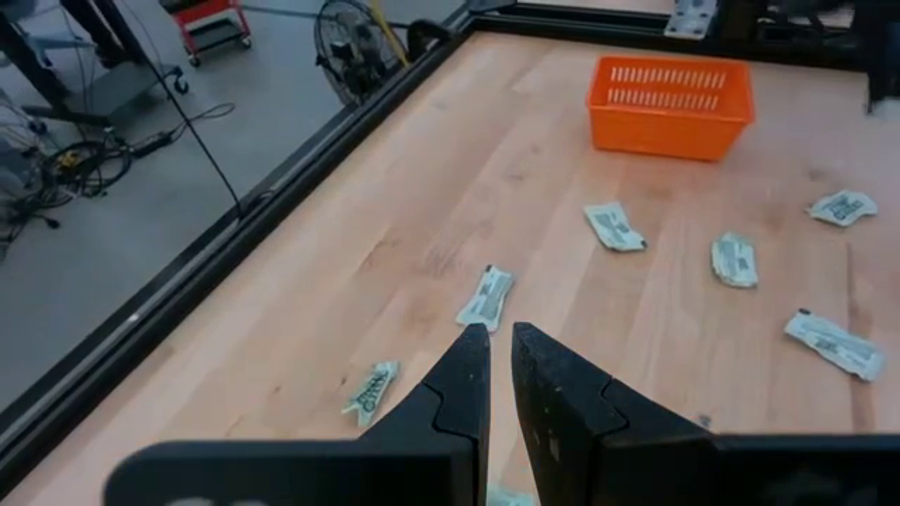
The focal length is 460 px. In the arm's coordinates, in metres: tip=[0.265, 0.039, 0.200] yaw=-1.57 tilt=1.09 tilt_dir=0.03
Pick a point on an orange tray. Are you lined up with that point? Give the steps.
Orange tray: at (661, 125)
Where the gripper would land, going straight down: below the picture
Offset right in the picture ≈ 0.181 m
Offset up in the picture ≈ 0.334 m
Picture right, in the arm's axes = (cos(yaw), sin(yaw)) = (cos(-1.57), sin(-1.57)) = (0.001, -1.000)
Picture up, in the arm's axes = (-sin(yaw), cos(yaw)) = (1.000, 0.001)
Move = offset right * picture right + offset up * picture up = 0.181 * (0.001, -1.000) + 0.334 * (1.000, 0.001) = (0.334, -0.181) m
Goal = tip + move = (0.265, 0.039) + (0.334, -0.181) = (0.599, -0.142) m
Length of the move = sqrt(0.334^2 + (-0.181)^2) = 0.380 m
Lined up (within 0.02 m)? 0.380 >= 0.02, so no
